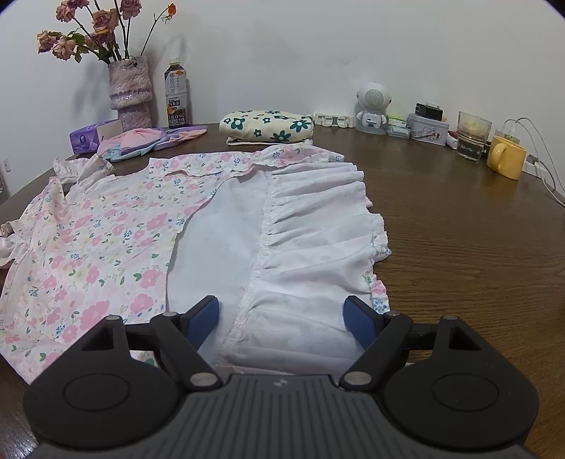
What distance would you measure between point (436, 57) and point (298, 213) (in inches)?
26.65

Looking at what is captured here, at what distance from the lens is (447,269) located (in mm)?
193

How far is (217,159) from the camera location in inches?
14.04

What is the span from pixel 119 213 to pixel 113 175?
0.431 ft

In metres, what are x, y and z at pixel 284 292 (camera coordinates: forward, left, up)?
(0.167, -0.001, -0.034)

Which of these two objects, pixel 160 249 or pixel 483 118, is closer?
pixel 160 249

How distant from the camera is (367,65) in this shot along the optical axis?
0.561 meters

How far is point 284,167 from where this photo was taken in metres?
0.317

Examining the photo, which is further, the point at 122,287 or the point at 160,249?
the point at 160,249

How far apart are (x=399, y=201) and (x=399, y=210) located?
2.7 centimetres

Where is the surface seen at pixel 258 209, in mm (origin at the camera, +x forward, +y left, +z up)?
(251, 23, 28)

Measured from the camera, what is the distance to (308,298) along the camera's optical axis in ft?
0.523

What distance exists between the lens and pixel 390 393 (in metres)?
0.048

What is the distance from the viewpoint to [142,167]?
39.6 cm

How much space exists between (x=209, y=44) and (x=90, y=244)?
2.159ft

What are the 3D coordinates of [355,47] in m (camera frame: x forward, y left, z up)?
(0.537, -0.189, 0.501)

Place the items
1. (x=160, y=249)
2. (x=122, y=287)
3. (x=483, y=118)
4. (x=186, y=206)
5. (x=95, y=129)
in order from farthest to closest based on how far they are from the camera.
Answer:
(x=483, y=118), (x=95, y=129), (x=186, y=206), (x=160, y=249), (x=122, y=287)

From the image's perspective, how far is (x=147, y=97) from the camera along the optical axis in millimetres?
619

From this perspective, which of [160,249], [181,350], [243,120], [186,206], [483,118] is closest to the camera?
[181,350]

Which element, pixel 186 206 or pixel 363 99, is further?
pixel 363 99

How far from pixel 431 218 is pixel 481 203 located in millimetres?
133

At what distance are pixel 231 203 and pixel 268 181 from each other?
0.184 feet

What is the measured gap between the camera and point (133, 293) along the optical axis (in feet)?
0.542
